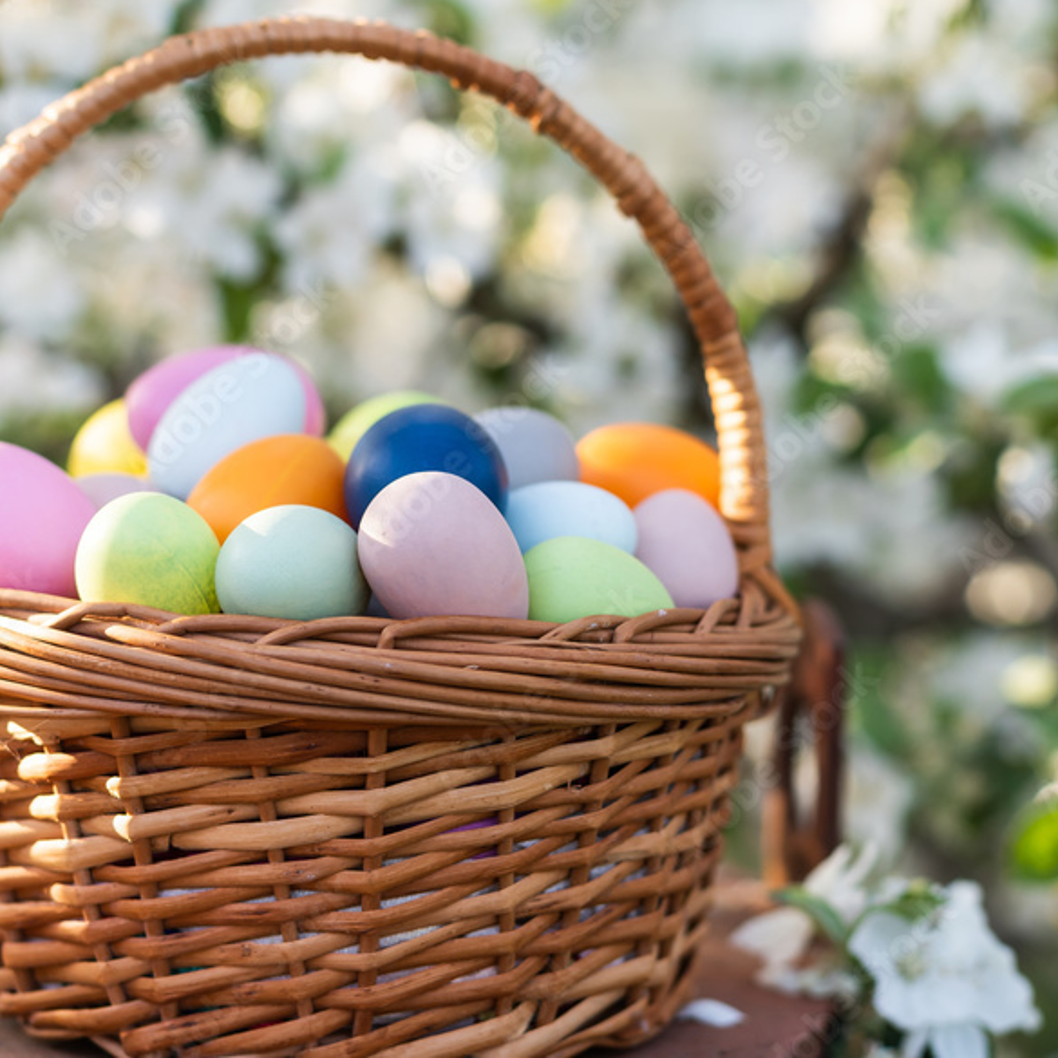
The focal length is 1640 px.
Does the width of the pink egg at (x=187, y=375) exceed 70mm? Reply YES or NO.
NO
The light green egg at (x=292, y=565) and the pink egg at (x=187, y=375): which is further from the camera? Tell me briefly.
the pink egg
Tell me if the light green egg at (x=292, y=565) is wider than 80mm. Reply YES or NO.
NO
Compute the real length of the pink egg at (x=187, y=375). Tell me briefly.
That's around 64mm.
